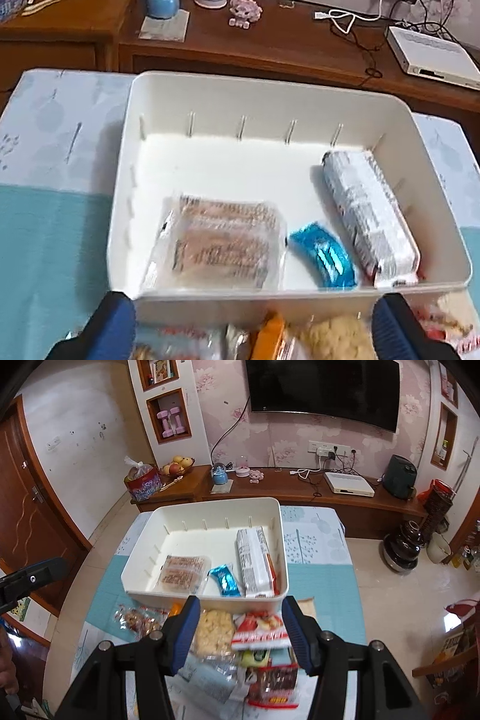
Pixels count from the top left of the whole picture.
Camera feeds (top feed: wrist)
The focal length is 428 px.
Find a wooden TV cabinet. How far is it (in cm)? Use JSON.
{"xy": [273, 41], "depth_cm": 118.2}
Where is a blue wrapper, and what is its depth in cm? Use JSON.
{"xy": [325, 256], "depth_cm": 40.5}
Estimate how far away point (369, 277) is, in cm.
41.0
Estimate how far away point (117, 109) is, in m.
0.50
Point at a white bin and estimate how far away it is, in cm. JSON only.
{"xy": [176, 110], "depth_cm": 46.3}
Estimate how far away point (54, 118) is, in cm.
47.7
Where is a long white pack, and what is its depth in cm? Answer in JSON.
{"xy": [366, 211], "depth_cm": 42.3}
